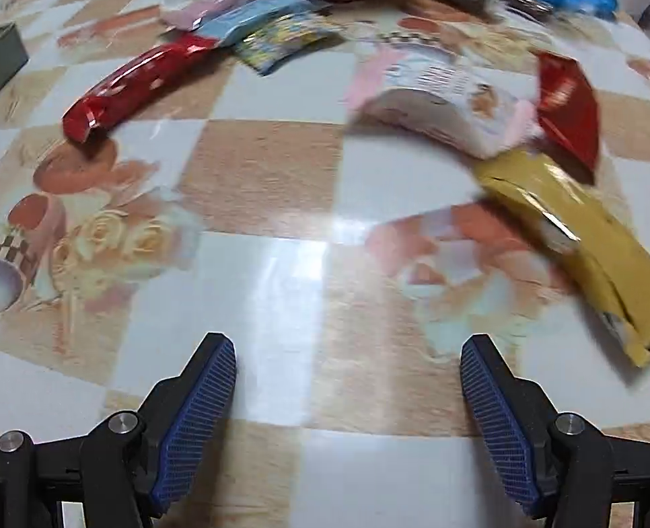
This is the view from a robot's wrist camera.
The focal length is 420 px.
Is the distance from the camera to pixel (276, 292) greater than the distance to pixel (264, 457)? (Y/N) Y
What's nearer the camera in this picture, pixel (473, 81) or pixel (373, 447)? pixel (373, 447)
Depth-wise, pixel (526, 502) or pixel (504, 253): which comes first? pixel (526, 502)
